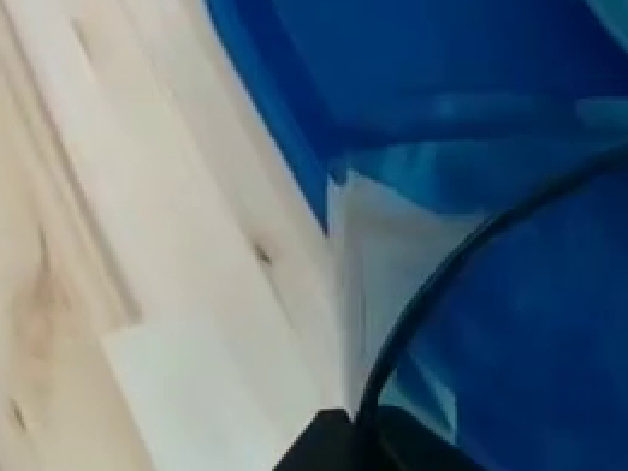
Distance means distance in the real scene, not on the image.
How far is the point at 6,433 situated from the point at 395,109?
0.195m

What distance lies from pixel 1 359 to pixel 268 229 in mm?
121

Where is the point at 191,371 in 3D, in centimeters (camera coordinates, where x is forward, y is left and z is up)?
(28.7, 4.6, -5.1)

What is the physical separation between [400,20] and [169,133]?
0.315ft

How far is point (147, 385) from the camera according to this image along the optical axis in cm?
28.9

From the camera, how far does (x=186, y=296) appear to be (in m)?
0.292

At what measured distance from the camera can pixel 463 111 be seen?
28.1 centimetres

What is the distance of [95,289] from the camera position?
30.1 cm

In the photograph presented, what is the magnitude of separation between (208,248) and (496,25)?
5.14 inches

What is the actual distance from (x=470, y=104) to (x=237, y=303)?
0.110 m

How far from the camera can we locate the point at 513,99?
0.278 meters

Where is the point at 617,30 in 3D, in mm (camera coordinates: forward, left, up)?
(240, -90, 61)

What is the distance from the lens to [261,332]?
0.283 meters

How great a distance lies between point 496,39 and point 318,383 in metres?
0.136

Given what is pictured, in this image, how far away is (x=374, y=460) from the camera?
0.090m

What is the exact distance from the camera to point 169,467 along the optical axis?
0.926ft

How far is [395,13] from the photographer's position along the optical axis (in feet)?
0.958

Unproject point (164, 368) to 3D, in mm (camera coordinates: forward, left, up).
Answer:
(289, 56, -50)
